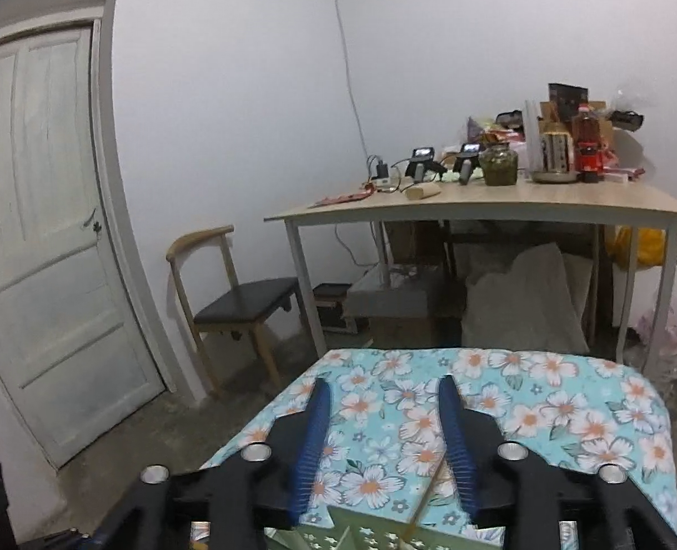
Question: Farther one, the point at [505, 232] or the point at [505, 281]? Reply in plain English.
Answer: Comparing how far the point at [505, 232] and the point at [505, 281] are from the camera, the farther is the point at [505, 232].

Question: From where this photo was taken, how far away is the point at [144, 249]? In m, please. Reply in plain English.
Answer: In this image, the depth of the point at [144, 249] is roughly 1.25m.

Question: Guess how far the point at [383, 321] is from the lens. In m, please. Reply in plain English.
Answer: From the lens, the point at [383, 321] is about 1.22m away.

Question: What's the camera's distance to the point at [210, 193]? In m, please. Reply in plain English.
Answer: The camera sees the point at [210, 193] at a depth of 1.47m.

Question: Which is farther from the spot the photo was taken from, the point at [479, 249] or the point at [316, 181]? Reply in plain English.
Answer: Between the point at [479, 249] and the point at [316, 181], the object deeper in the scene is the point at [316, 181].

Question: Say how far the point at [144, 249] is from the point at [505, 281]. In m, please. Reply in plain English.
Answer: Going straight from the point at [144, 249] to the point at [505, 281] covers 1.42m.

